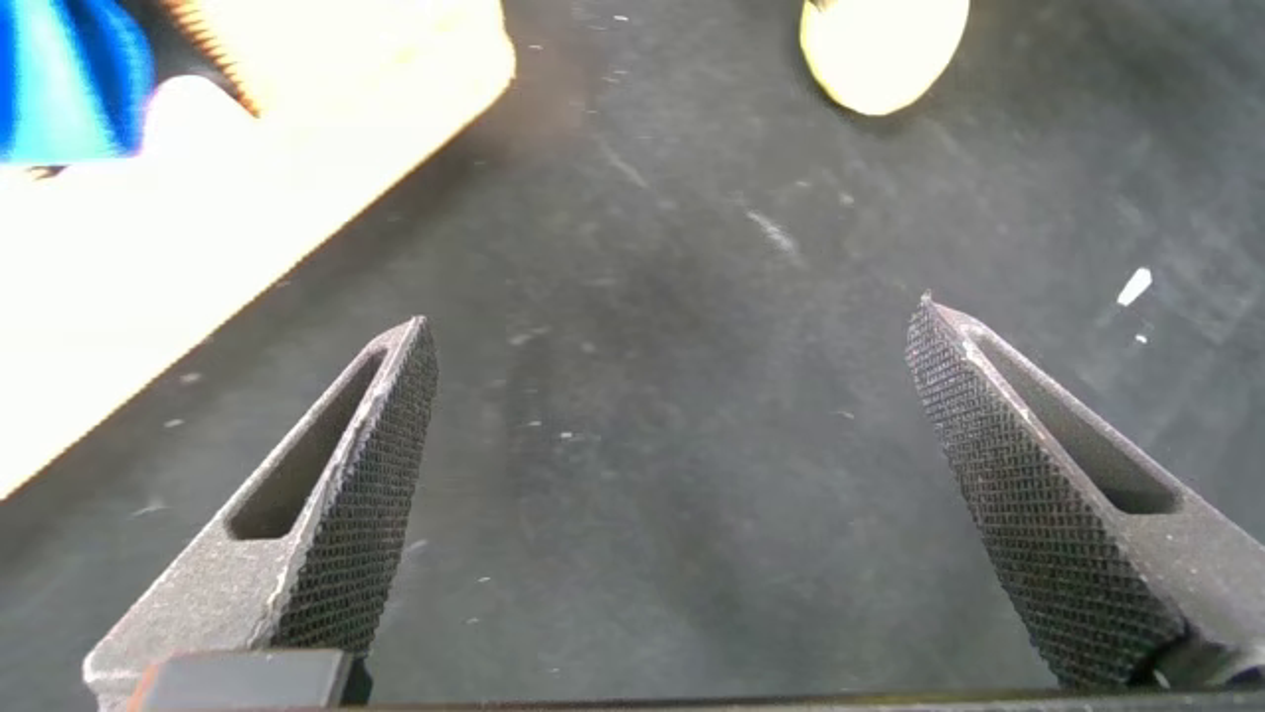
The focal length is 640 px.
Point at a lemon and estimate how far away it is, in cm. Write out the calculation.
Pixel: (884, 48)
Edges: (803, 58), (951, 58)
Apparent span = 951 - 803 = 148 px
Real span: about 6.0 cm
Depth = focal length * real span / apparent span = 640 * 6.0 / 148 = 25.9 cm
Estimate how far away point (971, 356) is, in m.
0.094
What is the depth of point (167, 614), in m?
0.069
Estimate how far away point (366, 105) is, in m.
0.229
